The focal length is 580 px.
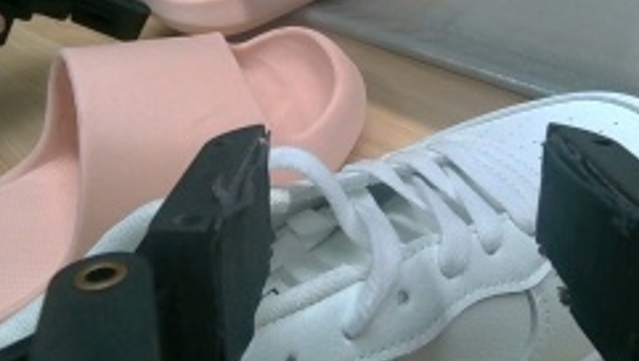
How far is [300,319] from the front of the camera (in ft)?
0.392

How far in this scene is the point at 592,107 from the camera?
0.662ft

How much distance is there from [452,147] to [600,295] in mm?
106

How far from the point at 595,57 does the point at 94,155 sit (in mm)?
254

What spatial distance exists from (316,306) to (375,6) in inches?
11.42

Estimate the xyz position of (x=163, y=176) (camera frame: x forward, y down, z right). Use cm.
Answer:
(22.5, -0.2, -5.9)

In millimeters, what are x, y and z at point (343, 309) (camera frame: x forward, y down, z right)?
(123, 27, 5)

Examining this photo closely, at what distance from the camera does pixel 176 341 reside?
0.249 ft

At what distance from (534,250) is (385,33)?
223mm

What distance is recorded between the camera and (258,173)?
0.303 feet

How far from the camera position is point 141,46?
0.831ft

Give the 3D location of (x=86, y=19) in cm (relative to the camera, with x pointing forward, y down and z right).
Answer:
(33.9, -9.4, -13.6)

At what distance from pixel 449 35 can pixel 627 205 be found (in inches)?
11.02

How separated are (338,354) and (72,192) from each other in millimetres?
186

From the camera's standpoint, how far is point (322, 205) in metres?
0.182

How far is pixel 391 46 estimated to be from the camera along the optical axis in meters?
0.338

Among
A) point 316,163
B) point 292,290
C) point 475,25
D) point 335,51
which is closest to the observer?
point 292,290

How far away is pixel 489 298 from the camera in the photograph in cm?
14.3

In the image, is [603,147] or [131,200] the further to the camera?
[131,200]

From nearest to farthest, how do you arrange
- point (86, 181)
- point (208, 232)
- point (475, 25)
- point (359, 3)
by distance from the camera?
point (208, 232) < point (86, 181) < point (475, 25) < point (359, 3)

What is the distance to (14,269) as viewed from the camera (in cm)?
23.9

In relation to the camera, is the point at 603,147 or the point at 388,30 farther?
the point at 388,30

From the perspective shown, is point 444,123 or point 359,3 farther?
point 359,3
